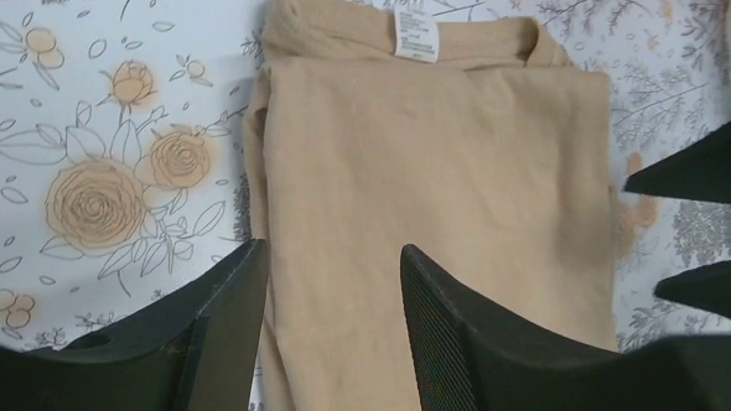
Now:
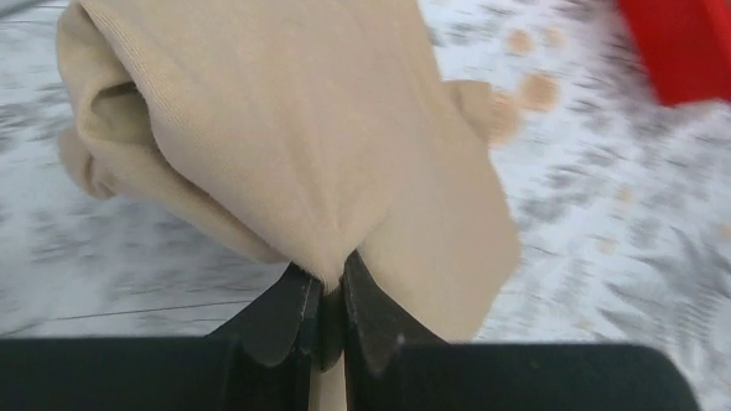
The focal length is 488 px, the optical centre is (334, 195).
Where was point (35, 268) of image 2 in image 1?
out of view
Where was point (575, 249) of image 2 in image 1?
[470, 12]
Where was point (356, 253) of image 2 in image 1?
moved
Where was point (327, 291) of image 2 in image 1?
moved
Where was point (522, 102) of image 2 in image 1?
out of view
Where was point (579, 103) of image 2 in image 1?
out of view
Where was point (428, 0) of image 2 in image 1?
out of view
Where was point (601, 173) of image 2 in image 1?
out of view
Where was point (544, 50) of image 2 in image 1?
out of view
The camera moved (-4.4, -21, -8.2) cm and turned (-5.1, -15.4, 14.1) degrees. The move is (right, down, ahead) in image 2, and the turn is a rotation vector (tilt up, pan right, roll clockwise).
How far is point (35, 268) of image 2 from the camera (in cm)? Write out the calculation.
Same point in image 1: out of view, so can't triangulate
Depth ≈ 27.7 cm
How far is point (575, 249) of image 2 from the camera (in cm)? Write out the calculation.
Same point in image 1: (470, 12)
Lens distortion: small
Corrected for the turn = (470, 12) rotated by (5.1, 15.4, -14.1) degrees = (570, -113)
Shift in y = -113 - 249 = -362 px
Pixels from centre = -113 - 195 = -308 px
Depth = (focal length × move down - pixels from centre × move ahead) / shift = (488 × (-21) - (-308) × (-8.2)) / (-362) = (-10248 - 2525.6) / (-362) = -12773.6 / (-362) = 35.3 cm
